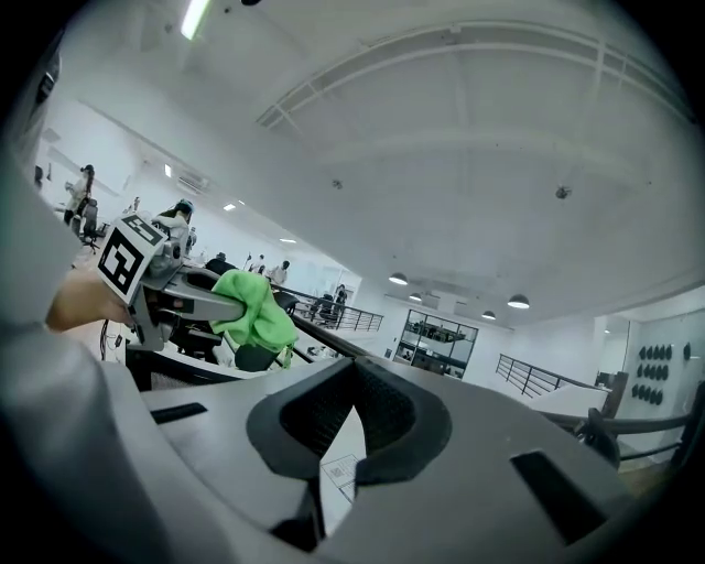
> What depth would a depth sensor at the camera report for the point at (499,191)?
about 6.7 feet
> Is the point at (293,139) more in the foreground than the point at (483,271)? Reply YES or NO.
YES
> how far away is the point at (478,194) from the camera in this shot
about 7.7 feet
